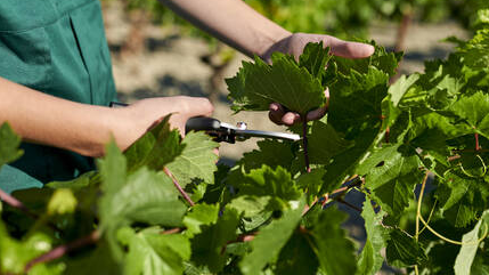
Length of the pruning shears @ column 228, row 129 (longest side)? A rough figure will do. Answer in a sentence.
It's 21 cm long.
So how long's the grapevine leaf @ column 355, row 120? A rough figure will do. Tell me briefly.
13 cm or so.
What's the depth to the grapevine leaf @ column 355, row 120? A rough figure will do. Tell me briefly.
About 63 cm from the camera.
